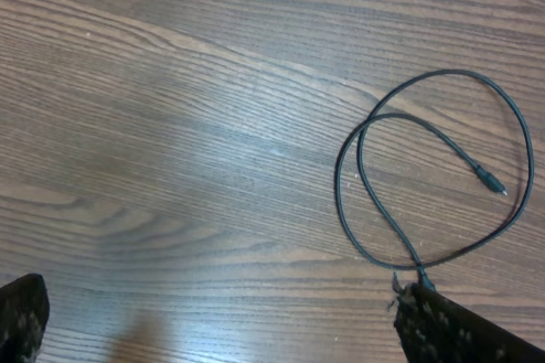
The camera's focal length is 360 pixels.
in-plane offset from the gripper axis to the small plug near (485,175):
right by 256 millimeters, down by 88 millimeters
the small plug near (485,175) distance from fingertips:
365 millimeters
